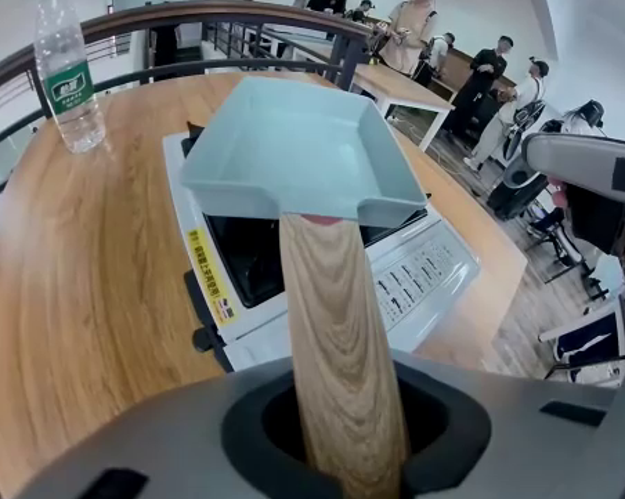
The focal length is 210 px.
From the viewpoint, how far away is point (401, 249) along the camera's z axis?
17.7 centimetres

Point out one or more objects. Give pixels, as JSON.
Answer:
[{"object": "plastic water bottle", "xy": [62, 62]}]

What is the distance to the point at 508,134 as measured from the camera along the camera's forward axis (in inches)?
69.47

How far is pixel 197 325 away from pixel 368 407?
18.6cm

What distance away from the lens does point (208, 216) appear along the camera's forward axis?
0.165 meters

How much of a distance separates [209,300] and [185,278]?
1.12 inches

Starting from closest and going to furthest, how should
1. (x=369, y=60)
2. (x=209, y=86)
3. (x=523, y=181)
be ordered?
1. (x=209, y=86)
2. (x=369, y=60)
3. (x=523, y=181)

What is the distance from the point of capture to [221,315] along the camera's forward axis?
0.421ft

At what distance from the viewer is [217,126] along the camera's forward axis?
153mm

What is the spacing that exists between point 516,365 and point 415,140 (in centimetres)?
265.7

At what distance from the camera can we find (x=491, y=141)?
6.377 ft

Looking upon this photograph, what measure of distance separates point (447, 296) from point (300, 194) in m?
0.152

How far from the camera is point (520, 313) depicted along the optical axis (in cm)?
116.3

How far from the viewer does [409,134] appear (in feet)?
7.817

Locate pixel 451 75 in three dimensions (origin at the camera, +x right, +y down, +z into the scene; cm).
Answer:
(237.7, -316.8, 256.8)

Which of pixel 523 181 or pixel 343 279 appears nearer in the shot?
pixel 343 279

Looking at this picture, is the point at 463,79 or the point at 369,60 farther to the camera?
the point at 463,79

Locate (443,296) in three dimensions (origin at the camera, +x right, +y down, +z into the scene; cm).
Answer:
(11.3, 4.2, 15.9)
